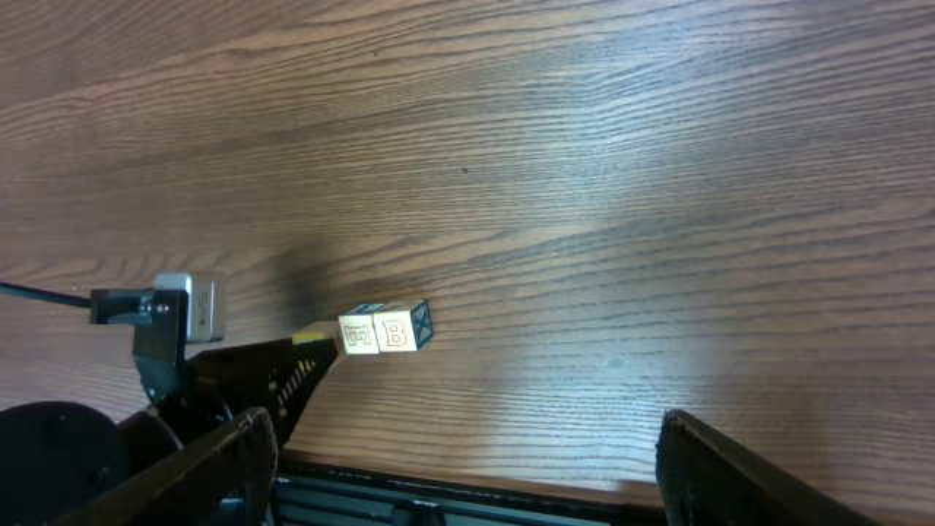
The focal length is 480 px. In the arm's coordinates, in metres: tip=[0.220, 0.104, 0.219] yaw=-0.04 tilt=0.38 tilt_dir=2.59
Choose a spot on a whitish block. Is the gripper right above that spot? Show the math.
Whitish block: at (403, 319)
Where the gripper would land: (582, 233)
Gap right in the picture ≈ -0.115 m
Gap up in the picture ≈ -0.064 m
Picture right, in the arm's axes = (cos(yaw), sin(yaw)) = (cos(-0.04), sin(-0.04)) = (0.999, -0.040)
Picture up, in the arm's axes = (-sin(yaw), cos(yaw)) = (0.040, 0.999)
Move = gap right * picture right + gap up * picture up = -0.115 * (0.999, -0.040) + (-0.064) * (0.040, 0.999) = (-0.117, -0.059) m
Goal = tip + move = (0.220, 0.104) + (-0.117, -0.059) = (0.103, 0.045) m
Length of the move = sqrt((-0.117)^2 + (-0.059)^2) = 0.131 m
Lined up (within 0.02 m)? 0.131 >= 0.02, so no
